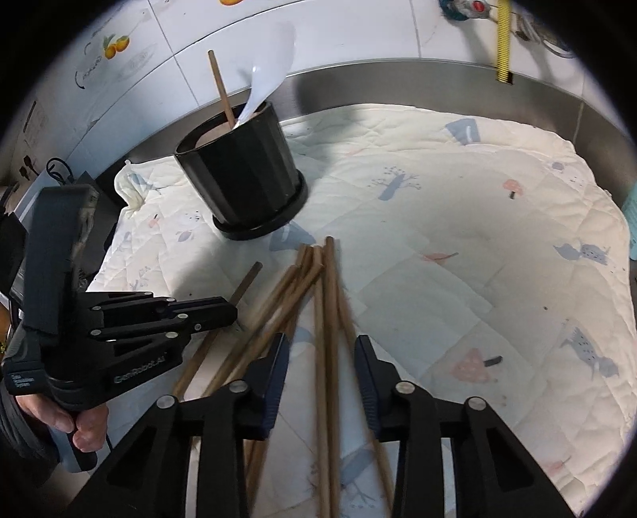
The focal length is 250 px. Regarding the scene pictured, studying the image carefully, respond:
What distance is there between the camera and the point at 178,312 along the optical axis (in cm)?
14.7

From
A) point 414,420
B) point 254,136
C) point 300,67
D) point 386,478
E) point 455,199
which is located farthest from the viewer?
point 300,67

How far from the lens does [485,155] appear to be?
22.2cm

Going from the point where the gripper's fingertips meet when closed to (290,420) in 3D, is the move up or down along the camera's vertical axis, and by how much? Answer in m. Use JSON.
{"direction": "down", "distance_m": 0.059}

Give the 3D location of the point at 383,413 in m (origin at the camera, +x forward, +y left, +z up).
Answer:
(0.072, -0.022, -0.047)

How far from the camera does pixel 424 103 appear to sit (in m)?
0.24

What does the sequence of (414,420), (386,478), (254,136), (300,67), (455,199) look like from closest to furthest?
(414,420), (386,478), (254,136), (455,199), (300,67)

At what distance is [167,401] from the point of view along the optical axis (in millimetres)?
62

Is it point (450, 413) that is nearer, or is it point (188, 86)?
point (450, 413)

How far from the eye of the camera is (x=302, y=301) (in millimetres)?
185

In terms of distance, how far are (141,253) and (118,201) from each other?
21.7 centimetres

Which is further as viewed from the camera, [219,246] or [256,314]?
[219,246]

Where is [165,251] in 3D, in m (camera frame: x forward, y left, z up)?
(0.273, 0.203, 0.031)

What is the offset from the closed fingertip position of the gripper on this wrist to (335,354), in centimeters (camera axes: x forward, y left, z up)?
(2.4, -0.9, -1.5)

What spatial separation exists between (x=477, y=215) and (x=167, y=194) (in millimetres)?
468

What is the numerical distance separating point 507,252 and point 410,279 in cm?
9.5

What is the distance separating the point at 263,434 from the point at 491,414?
3.04 inches

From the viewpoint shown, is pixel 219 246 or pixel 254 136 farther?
pixel 219 246

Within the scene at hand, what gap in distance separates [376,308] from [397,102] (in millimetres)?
269

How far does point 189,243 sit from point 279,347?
226 millimetres

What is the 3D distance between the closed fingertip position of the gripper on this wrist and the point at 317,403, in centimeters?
4.6

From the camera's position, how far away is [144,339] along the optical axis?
10.6cm

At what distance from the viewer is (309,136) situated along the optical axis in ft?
0.97

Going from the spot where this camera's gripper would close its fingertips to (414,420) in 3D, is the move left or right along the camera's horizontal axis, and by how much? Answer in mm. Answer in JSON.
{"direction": "right", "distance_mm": 29}

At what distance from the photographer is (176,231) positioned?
289mm

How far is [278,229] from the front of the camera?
0.779ft

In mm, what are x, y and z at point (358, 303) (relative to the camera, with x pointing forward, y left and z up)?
(175, -28, -20)
